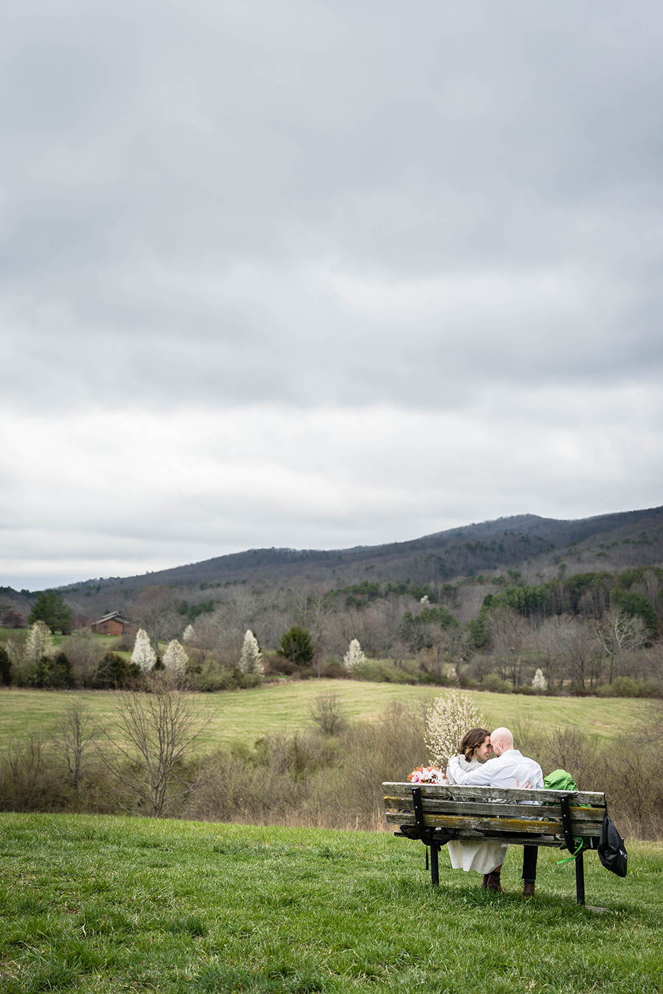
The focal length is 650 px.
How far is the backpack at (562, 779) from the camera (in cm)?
641.8
